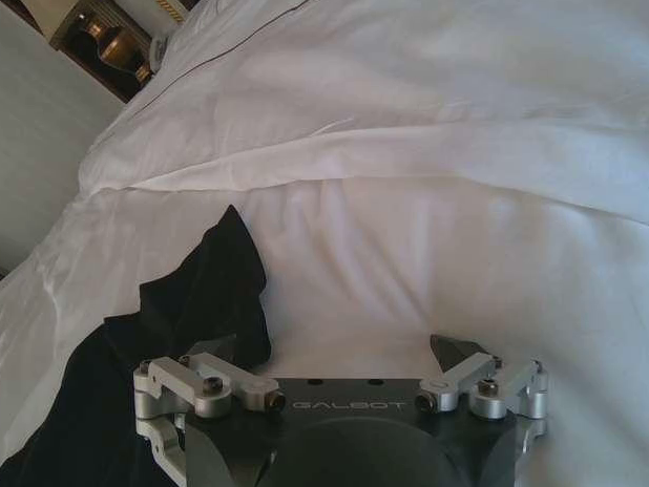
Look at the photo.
The distance from the camera to point 410,431 is 10.6 cm.
Of point 206,364 and point 537,126, the camera is farther from point 537,126.
A straight line from point 356,399 to point 537,126 would be 14.1 cm long.
Taking depth into account, point 49,394 and point 206,364 are 38.5 cm apart.
The 3D distance between point 410,431 and point 434,473 comes to 1.3 cm.
By my estimate, point 49,394 is 41.5 cm from the camera.
From the lens, point 434,473 is about 9.4 cm away.
From the viewpoint of this photo, point 356,399 is 12.5 cm away.
